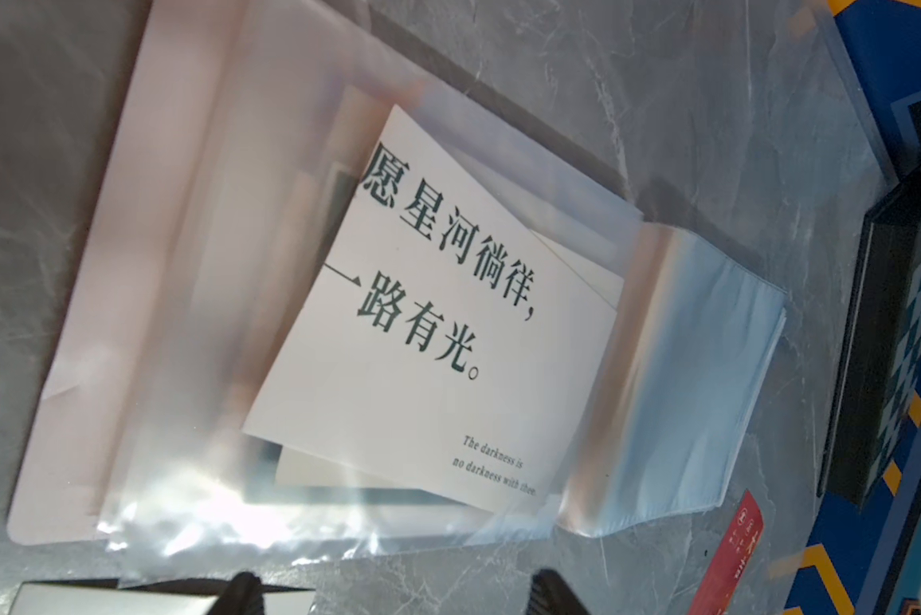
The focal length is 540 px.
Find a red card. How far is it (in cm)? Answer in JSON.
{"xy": [711, 601], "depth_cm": 46.7}
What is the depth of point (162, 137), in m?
0.128
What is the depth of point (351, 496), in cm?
17.2
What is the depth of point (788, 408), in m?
0.478
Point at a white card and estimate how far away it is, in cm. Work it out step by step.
Position in the image: (445, 406)
Opposite edges: (386, 478), (511, 214)
Size in the image = √((511 - 386)² + (478 - 214)²) = 292 px
Physical size ≈ 9.3 cm
Distance from the camera = focal length · physical size / size in the image = 540 · 9.3 / 292 = 17.2 cm
